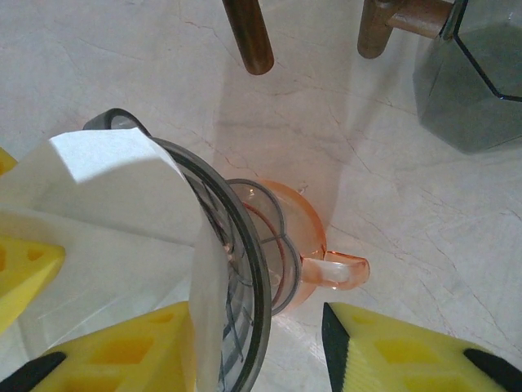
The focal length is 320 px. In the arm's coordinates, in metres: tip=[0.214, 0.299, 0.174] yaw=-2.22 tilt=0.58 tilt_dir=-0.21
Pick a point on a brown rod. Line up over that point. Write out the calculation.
Brown rod: pixel (243, 12)
Spot straight below the gripper: (262, 318)
Error right in the picture ≈ -0.032 m
Error up in the picture ≈ 0.153 m
Picture right, in the arm's axes = (cos(yaw), sin(yaw)) = (cos(-2.22), sin(-2.22)) = (-0.605, -0.797)
Picture up, in the arm's axes = (-sin(yaw), cos(yaw)) = (0.797, -0.605)
Move = error right · picture right + error up · picture up = -0.032 · (-0.605, -0.797) + 0.153 · (0.797, -0.605) = (0.141, -0.067) m
New position = tip + move = (0.214, 0.299) + (0.141, -0.067) = (0.355, 0.232) m
Length of the move = √(0.141² + (-0.067)²) = 0.156 m
Lined up before the move (within 0.02 m)? 0.156 ≥ 0.02, so no
